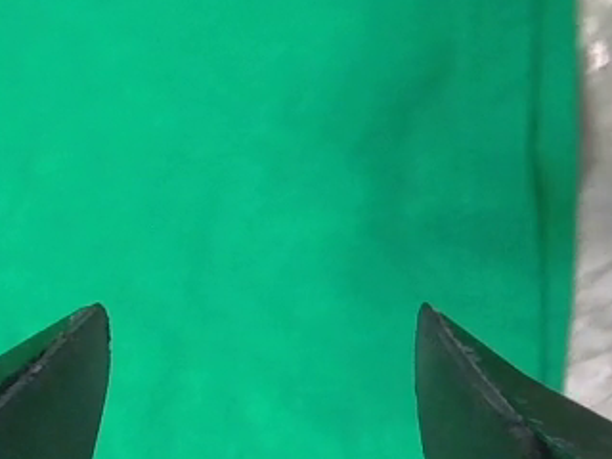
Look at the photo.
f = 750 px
[request] Find the depth of the point at (x=129, y=186). Report lengths in cm. Answer in a sentence.
[reply] The point at (x=129, y=186) lies at roughly 22.7 centimeters from the camera.
[request] I'm wondering how far the point at (x=27, y=2) is from the point at (x=303, y=184). Report lengths in cm. Answer in a sentence.
[reply] The point at (x=27, y=2) lies at a distance from the point at (x=303, y=184) of about 9.7 centimeters.
[request] The point at (x=586, y=391) and the point at (x=129, y=186): distance? Report lengths in cm. Answer in a sentence.
[reply] The distance from the point at (x=586, y=391) to the point at (x=129, y=186) is 14.7 centimeters.
[request] Estimate the distance from the camera to the point at (x=318, y=62). Report lengths in cm. Answer in a sentence.
[reply] The point at (x=318, y=62) sits 20.7 centimeters from the camera.
[request] What is the depth value of the point at (x=27, y=2)? Report lengths in cm. Answer in a sentence.
[reply] The point at (x=27, y=2) sits 21.9 centimeters from the camera.
